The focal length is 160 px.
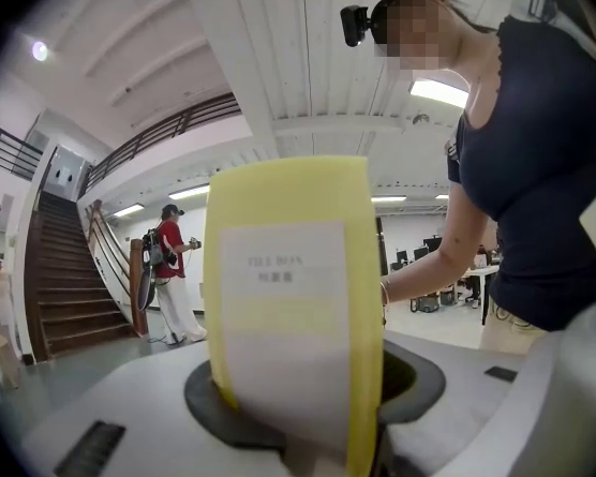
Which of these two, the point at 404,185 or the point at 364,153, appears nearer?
the point at 364,153

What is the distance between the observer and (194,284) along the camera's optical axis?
9.797 feet

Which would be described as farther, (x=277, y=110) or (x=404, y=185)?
(x=404, y=185)

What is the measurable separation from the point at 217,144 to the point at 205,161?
801mm

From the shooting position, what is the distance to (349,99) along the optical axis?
4.803ft

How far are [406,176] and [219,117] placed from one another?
3.761m

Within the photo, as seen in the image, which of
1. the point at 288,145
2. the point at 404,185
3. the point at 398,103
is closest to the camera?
the point at 398,103

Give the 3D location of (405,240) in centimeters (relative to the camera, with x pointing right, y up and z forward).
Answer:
(294.6, -3.8, 386.7)

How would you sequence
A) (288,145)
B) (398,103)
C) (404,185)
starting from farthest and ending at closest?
(404,185) > (288,145) > (398,103)

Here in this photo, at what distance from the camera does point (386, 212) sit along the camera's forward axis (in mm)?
3997

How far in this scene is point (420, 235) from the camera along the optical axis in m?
3.838

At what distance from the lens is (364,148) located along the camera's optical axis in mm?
2294

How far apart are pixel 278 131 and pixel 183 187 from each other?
237.4 cm

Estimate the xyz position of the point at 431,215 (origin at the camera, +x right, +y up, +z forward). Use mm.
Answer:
(3939, 719, 3868)

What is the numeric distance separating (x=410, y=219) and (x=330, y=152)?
10.280 ft

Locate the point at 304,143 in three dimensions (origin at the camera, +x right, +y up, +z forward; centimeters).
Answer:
(8.2, 143.7, 224.4)

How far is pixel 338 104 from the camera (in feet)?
5.181

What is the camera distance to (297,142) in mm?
2215

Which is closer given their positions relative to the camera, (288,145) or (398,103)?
(398,103)

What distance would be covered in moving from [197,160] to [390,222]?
4.448 meters

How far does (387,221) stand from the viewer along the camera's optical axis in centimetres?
398.2

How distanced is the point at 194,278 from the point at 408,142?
4628 mm

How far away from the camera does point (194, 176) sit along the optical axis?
9.022 ft
